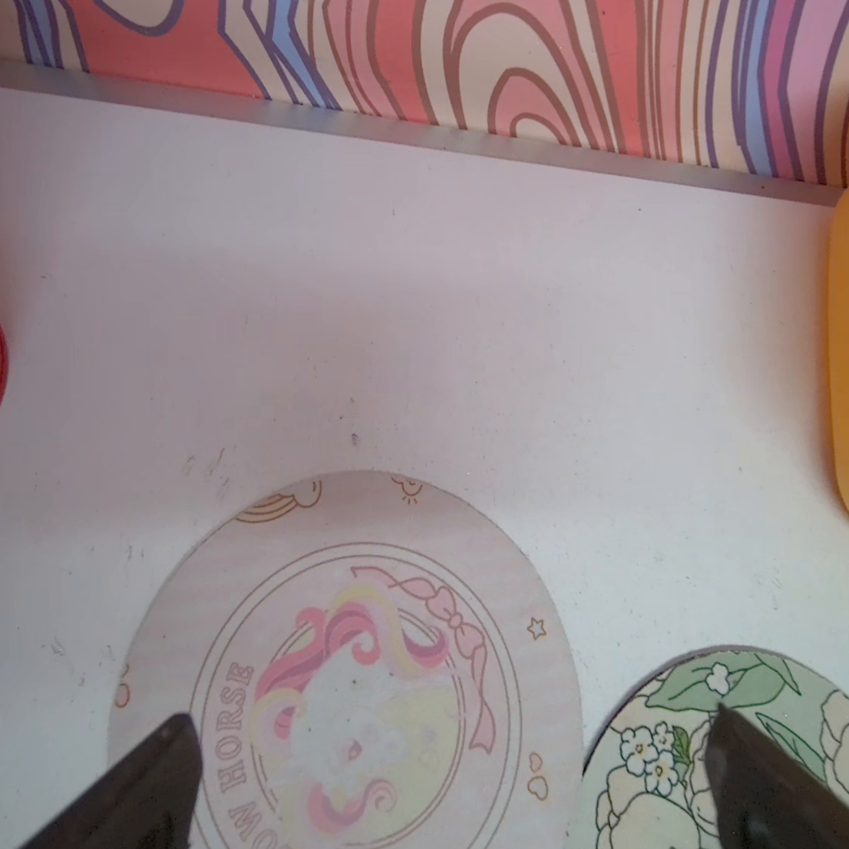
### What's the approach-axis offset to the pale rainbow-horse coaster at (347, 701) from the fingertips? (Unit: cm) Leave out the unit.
8

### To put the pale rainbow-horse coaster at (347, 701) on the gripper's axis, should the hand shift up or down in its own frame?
down

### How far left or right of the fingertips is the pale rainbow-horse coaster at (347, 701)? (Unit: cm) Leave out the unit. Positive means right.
-4

